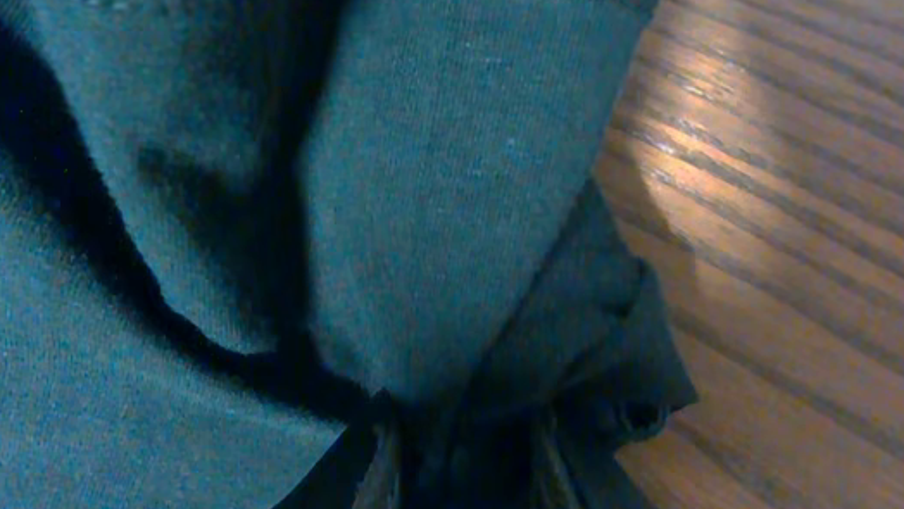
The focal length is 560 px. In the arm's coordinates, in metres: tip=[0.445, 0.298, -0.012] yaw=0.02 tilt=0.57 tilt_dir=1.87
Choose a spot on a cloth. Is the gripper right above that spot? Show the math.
Cloth: at (269, 223)
Where the gripper would land: (468, 434)
Gap right in the picture ≈ -0.036 m
Gap up in the picture ≈ 0.036 m
Picture right, in the arm's axes = (cos(yaw), sin(yaw)) = (cos(0.02), sin(0.02)) = (1.000, 0.020)
Picture up, in the arm's axes = (-sin(yaw), cos(yaw)) = (-0.020, 1.000)
Move = gap right × picture right + gap up × picture up = -0.036 × (1.000, 0.020) + 0.036 × (-0.020, 1.000) = (-0.037, 0.035) m
Goal = tip + move = (0.445, 0.298) + (-0.037, 0.035) = (0.408, 0.333) m
Distance to move = √((-0.037)² + 0.035²) = 0.051 m
Lined up (within 0.02 m)? 0.051 ≥ 0.02, so no
